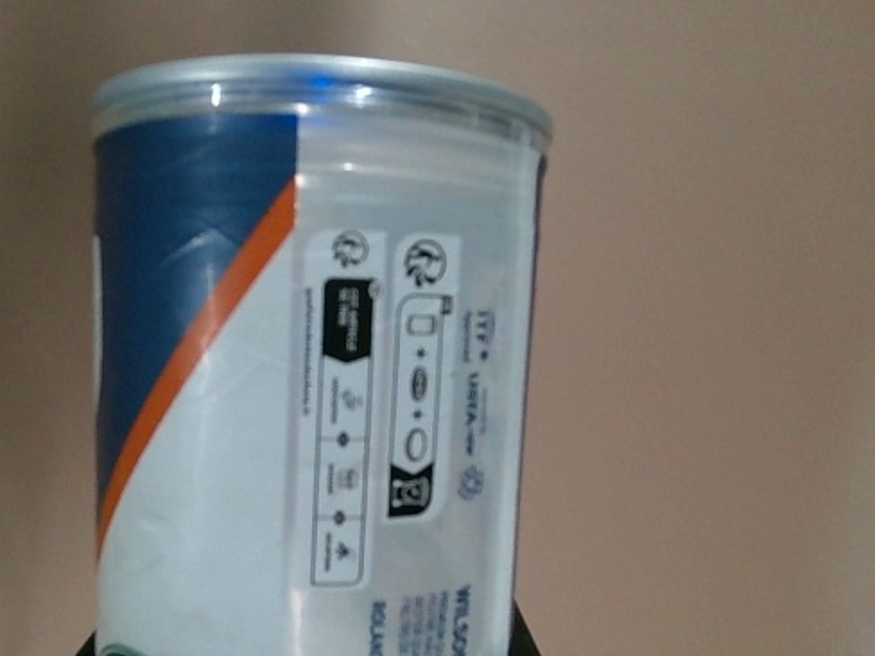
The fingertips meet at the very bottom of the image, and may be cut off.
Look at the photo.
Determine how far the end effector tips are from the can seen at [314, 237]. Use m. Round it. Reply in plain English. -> Distance from the fingertips to the can seen at [314, 237]: 0.11 metres.
